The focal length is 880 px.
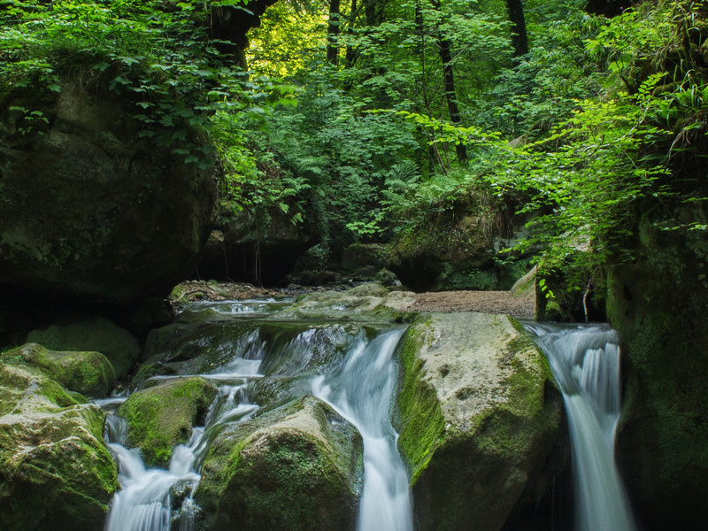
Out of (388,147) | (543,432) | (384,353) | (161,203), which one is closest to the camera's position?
(543,432)

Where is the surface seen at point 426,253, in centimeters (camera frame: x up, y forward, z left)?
(18, 1359, -110)

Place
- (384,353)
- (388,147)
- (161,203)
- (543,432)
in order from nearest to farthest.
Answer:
(543,432) → (384,353) → (161,203) → (388,147)

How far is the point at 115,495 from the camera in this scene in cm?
612

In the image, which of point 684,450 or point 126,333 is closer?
point 684,450

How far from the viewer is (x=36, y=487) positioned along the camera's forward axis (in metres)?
5.82

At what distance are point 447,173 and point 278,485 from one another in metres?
10.7

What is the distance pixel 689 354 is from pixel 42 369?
17.6 feet

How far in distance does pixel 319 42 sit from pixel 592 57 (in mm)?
11092

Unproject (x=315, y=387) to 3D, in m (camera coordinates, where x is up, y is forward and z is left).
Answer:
(-1.05, 7.52, 0.34)

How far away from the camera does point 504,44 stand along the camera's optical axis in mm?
17562

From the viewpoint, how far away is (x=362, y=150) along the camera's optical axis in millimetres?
17139

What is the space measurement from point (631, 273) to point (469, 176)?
6.83 metres

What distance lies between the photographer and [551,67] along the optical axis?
14.8 metres

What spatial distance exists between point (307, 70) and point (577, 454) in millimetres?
13113

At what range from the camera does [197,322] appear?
10029 mm

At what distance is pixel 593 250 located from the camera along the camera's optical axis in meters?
7.12

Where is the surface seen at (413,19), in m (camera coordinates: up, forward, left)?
(5.44, 19.47, -1.30)

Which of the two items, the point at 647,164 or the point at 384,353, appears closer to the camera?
the point at 647,164

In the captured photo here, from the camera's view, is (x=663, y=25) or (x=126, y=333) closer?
(x=663, y=25)

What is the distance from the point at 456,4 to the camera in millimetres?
18185

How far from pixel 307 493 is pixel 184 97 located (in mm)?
4616

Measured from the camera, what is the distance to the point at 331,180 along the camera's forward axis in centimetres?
1700
